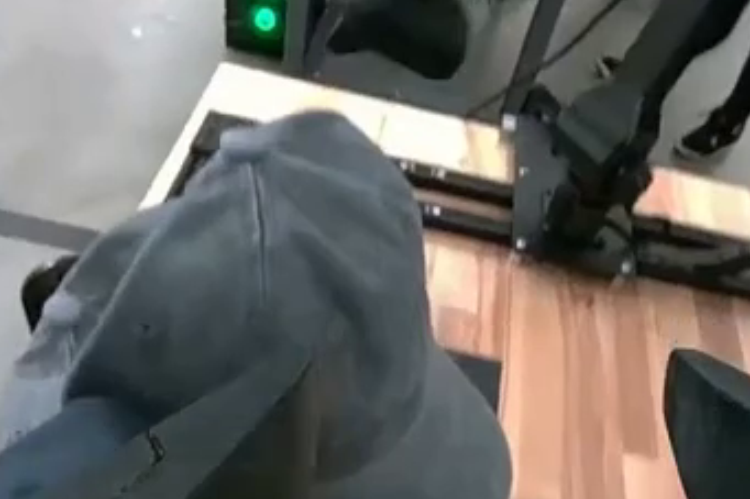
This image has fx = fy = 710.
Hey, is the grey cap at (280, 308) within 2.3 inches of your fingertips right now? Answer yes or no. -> no
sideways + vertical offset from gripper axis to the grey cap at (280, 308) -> left by 2.3 inches / down by 1.3 inches
